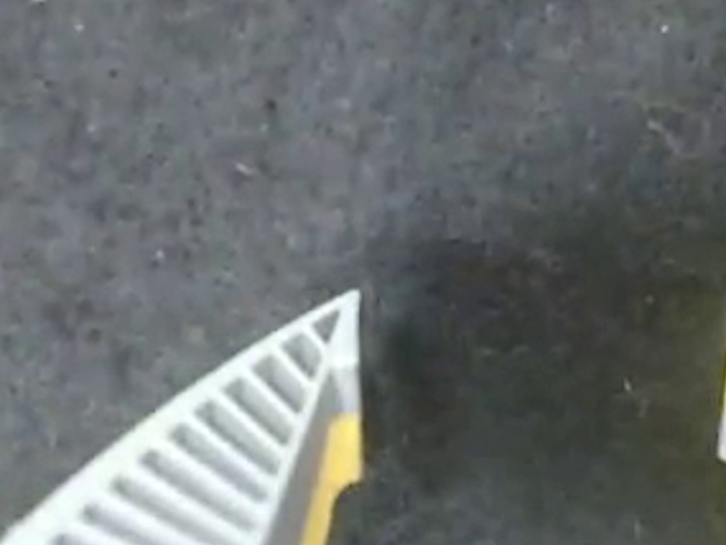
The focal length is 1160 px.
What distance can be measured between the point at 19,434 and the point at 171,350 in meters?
0.021

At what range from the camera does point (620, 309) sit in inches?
5.03

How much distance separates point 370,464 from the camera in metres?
0.136

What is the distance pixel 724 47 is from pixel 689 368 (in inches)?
1.40

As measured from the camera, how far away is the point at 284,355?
11.5cm

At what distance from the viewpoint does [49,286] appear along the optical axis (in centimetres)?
13.5

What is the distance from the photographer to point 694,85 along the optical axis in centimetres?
12.1

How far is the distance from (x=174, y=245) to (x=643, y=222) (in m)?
0.052

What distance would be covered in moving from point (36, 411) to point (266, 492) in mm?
50

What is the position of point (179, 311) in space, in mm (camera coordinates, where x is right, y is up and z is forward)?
(-21, -4, 134)

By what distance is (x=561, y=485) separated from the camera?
13.4 cm

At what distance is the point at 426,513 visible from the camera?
13.7cm

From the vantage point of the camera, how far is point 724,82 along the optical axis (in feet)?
0.394

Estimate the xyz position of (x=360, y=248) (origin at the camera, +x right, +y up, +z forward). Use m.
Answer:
(0.000, 0.003, 0.129)

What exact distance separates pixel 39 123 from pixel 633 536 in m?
0.081

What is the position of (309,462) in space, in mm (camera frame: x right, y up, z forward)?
(-5, -17, 106)

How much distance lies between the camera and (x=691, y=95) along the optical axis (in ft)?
0.396

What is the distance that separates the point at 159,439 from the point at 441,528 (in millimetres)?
45
